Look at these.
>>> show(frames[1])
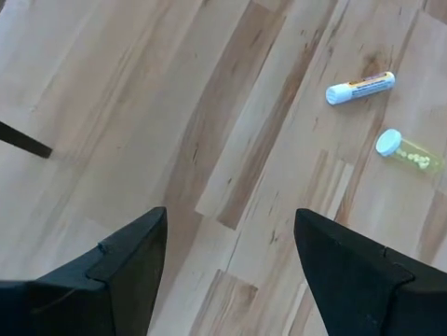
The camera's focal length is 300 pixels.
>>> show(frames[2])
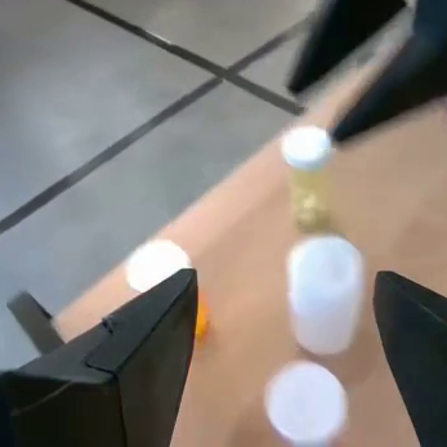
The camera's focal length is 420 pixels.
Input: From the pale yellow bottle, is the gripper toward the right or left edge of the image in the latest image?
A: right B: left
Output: B
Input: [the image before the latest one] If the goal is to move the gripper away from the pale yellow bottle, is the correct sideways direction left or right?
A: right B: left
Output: B
